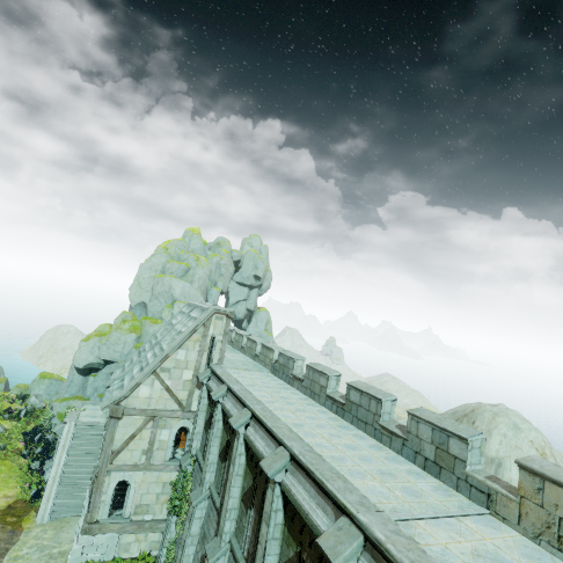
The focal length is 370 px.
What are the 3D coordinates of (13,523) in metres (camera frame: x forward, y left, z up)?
(21.91, 14.92, -13.36)

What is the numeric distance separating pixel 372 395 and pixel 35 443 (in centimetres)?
2870

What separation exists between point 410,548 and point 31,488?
27229mm

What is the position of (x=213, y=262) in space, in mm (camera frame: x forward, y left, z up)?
(44459, 8148, 2318)

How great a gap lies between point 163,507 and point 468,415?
1371 inches

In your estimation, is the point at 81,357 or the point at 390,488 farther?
the point at 81,357

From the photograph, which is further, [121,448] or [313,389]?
[121,448]

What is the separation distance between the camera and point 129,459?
20599mm

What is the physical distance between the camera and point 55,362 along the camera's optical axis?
258ft

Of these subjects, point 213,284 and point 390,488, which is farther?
point 213,284

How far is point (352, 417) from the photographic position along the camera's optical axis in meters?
14.8

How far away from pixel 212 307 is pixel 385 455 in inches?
510

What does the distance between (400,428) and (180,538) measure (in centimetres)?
1388

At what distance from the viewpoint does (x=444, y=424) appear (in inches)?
433

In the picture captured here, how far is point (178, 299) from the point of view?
122 ft

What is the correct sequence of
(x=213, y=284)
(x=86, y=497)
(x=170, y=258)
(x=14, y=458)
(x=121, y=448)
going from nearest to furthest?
1. (x=121, y=448)
2. (x=86, y=497)
3. (x=14, y=458)
4. (x=170, y=258)
5. (x=213, y=284)

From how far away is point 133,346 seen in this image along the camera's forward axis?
34280mm

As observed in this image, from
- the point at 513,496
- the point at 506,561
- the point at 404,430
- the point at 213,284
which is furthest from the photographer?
the point at 213,284

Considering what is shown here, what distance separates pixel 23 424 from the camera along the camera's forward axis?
3254 cm

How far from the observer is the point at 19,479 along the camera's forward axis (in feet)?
84.7

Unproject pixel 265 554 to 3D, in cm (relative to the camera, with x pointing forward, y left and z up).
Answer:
(1089, 43, -746)

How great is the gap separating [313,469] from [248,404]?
17.9 ft

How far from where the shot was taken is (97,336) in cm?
3500
